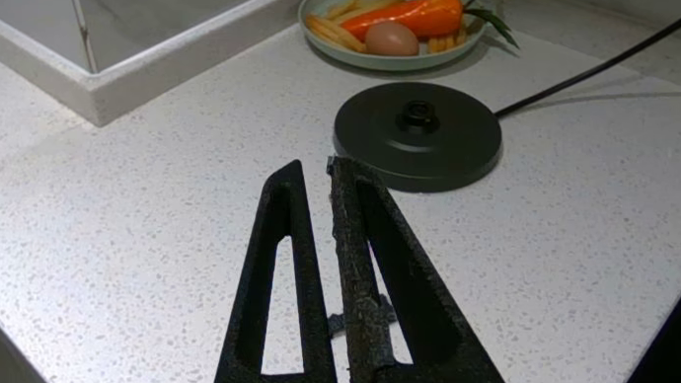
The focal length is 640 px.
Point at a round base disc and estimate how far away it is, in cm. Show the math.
Pixel: (416, 134)
Endpoints: (333, 137), (502, 137)
Span in pixels = 502 - 333 = 169 px
Real span ≈ 14.0 cm
Distance = focal length * real span / span in pixels = 640 * 14.0 / 169 = 53.0 cm
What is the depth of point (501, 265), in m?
0.44
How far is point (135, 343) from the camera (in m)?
0.41
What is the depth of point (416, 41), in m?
0.61
